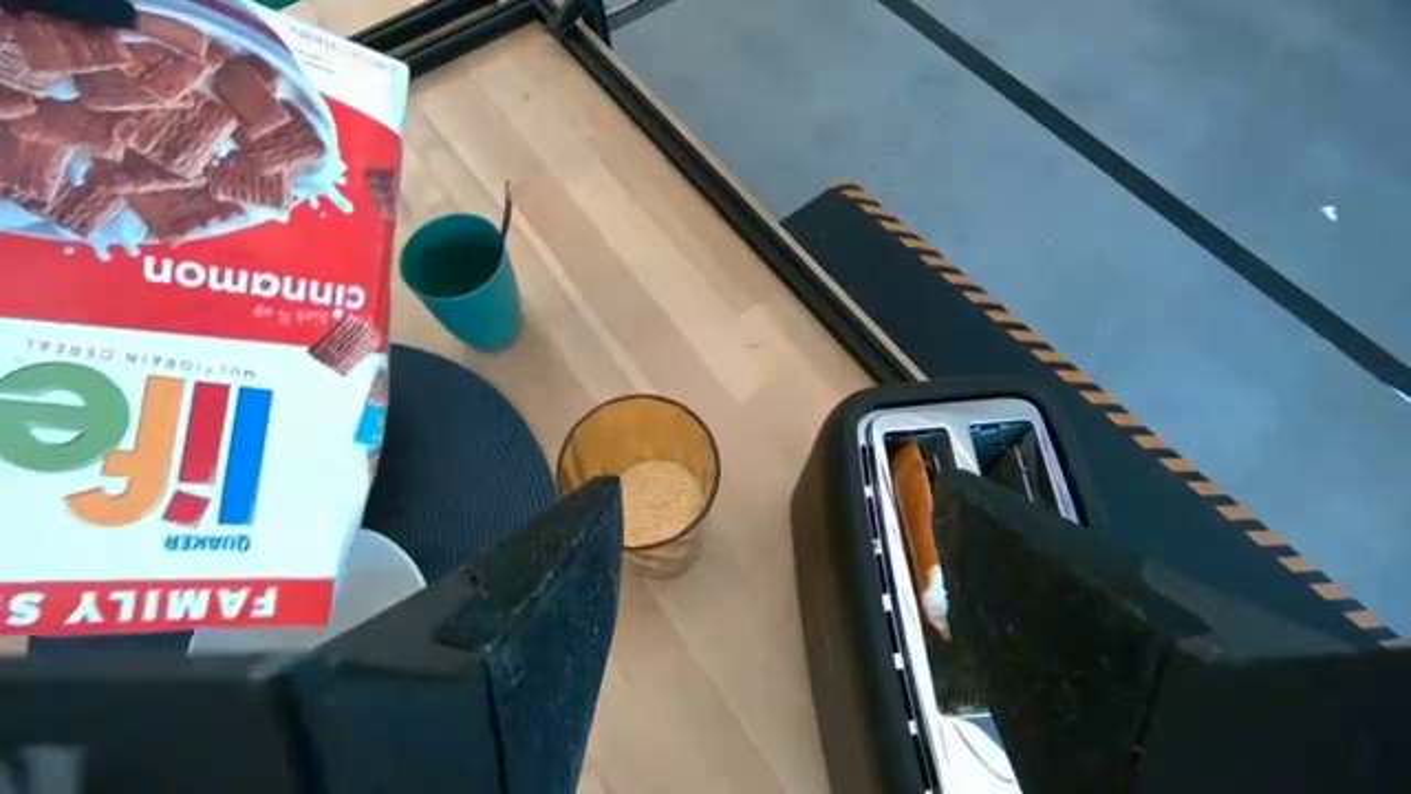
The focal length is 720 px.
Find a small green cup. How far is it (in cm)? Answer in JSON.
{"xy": [466, 274], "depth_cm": 57.2}
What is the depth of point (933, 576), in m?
0.342
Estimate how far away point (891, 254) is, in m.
1.572
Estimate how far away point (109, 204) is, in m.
0.320
